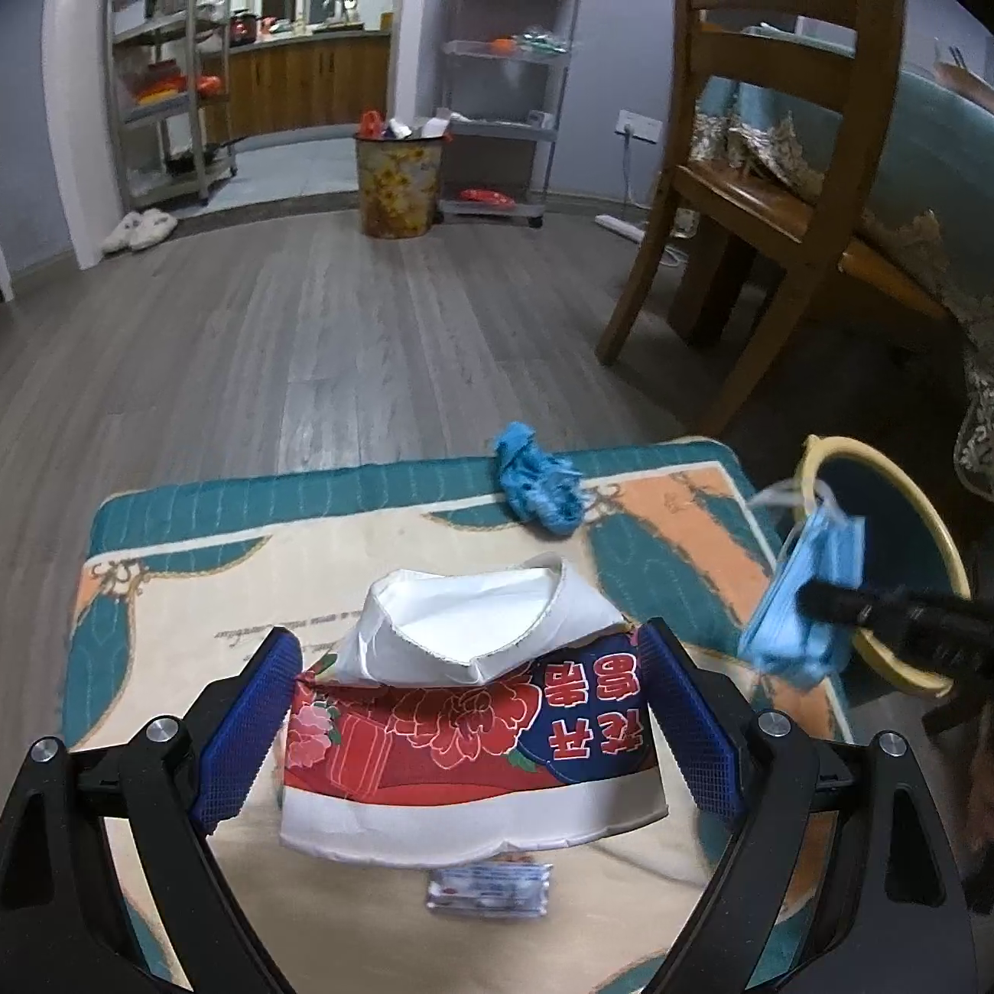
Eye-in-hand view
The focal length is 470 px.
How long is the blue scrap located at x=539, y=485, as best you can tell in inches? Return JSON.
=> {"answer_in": 2.9}
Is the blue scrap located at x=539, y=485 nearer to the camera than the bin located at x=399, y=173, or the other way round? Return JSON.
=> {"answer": "blue scrap"}
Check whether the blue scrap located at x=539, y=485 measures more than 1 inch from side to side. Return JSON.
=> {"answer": true}
